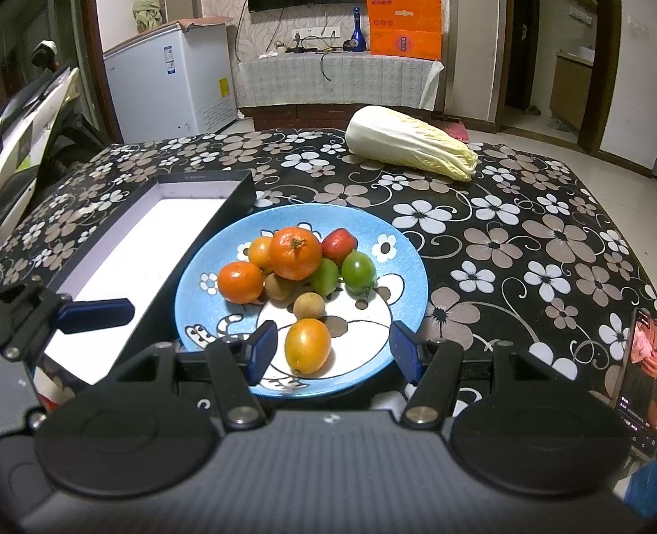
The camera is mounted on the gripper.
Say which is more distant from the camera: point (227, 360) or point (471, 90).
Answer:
point (471, 90)
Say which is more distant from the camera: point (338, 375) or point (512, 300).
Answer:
point (512, 300)
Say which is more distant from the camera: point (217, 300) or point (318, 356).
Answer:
point (217, 300)
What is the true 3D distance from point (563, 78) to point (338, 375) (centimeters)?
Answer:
355.4
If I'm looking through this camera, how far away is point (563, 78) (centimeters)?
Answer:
206.7
